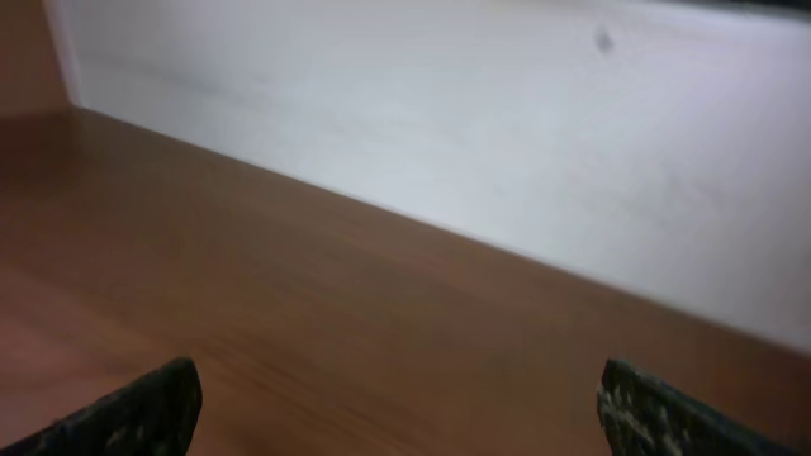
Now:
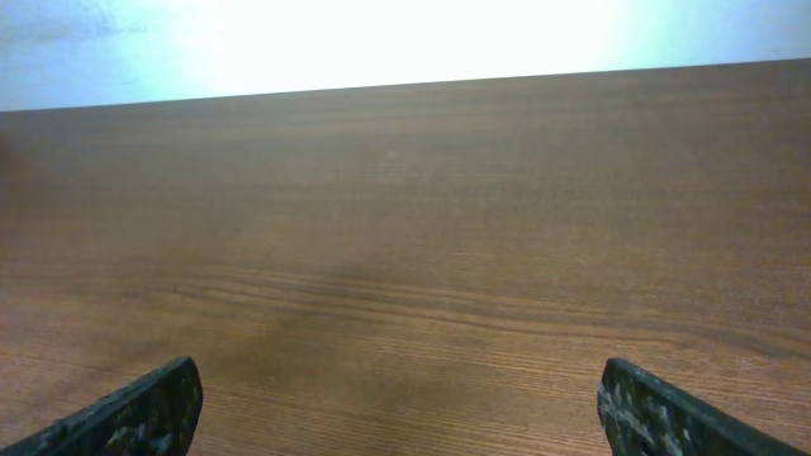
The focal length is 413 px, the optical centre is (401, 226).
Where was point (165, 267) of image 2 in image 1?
[202, 321]
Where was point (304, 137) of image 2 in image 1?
[343, 243]
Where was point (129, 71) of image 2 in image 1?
[218, 124]
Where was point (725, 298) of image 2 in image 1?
out of view
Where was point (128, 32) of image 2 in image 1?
[234, 99]
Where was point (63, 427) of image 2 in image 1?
on the gripper
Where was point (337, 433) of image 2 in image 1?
out of view
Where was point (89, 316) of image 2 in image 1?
[129, 341]
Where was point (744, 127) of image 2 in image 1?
[685, 375]
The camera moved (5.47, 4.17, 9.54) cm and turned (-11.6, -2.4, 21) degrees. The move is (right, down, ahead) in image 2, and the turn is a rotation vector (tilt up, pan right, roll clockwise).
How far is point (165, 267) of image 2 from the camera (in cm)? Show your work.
Match in image 1: (202, 321)
Lens distortion: small
With the camera's turn undone = (202, 321) rotated by (11.6, 2.4, -21) degrees = (260, 294)
Disparity in x = 260 - 165 = 95 px
Pixels from centre = 260 - 401 = -141 px
Depth = (focal length * move right - pixels from centre * move ahead) / disparity = (413 * 5.47 - (-141) * 9.54) / 95 = (2259.11 - (-1345.14)) / 95 = 3604.25 / 95 = 37.9 cm
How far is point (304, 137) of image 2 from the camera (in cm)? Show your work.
Match in image 1: (343, 243)
Lens distortion: small
With the camera's turn undone = (343, 243) rotated by (11.6, 2.4, -21) degrees = (355, 178)
Disparity in x = 355 - 304 = 51 px
Pixels from centre = 355 - 401 = -46 px
Depth = (focal length * move right - pixels from centre * move ahead) / disparity = (413 * 5.47 - (-46) * 9.54) / 51 = (2259.11 - (-438.84)) / 51 = 2697.95 / 51 = 52.9 cm
